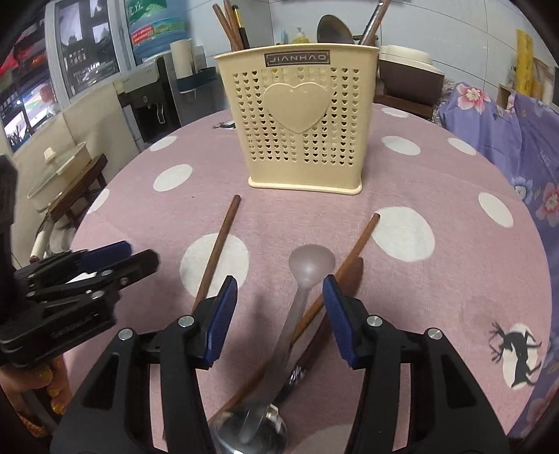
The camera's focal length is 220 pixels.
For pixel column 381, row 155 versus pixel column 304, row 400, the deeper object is pixel column 381, row 155.
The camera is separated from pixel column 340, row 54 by 5 in.
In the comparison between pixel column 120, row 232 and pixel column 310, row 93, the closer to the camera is pixel column 310, row 93.
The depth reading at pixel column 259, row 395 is 4 in.
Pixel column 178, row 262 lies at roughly 7 in from the camera.
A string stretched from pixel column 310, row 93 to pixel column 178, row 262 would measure 8 in.
